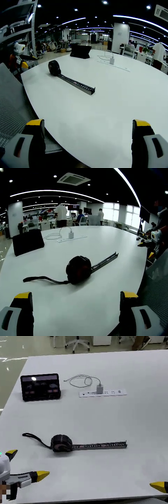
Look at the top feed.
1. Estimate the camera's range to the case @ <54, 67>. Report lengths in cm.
38.7 centimeters
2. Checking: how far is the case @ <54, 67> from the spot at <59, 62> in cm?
25.9 centimeters
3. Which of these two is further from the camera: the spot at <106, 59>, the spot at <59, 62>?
The spot at <106, 59>
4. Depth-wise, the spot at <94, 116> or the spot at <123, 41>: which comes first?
The spot at <94, 116>
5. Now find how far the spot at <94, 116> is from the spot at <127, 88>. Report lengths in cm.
21.6 centimeters
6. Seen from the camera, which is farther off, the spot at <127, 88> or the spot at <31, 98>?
The spot at <127, 88>
